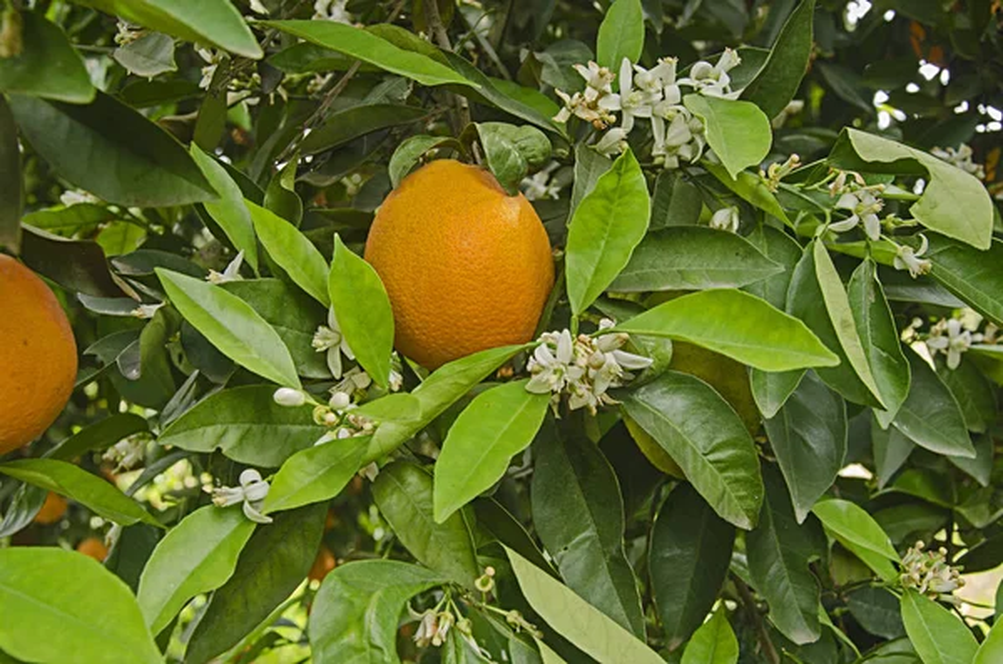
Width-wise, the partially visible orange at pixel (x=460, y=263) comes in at 7.7 centimetres.
